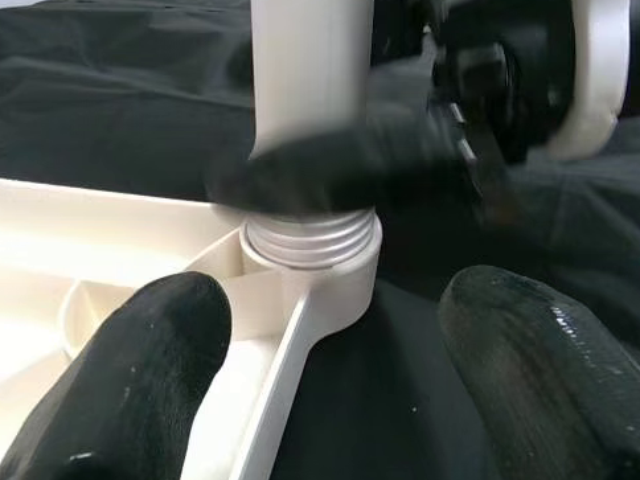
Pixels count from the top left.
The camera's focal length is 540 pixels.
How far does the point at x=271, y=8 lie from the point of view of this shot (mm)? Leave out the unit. 155
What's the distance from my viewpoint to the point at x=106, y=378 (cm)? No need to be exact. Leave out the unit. 6
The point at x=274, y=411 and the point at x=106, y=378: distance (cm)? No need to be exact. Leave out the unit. 10
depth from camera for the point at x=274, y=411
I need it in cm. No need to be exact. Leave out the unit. 16
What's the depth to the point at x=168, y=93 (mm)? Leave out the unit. 414
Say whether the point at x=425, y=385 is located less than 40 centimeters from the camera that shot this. Yes.
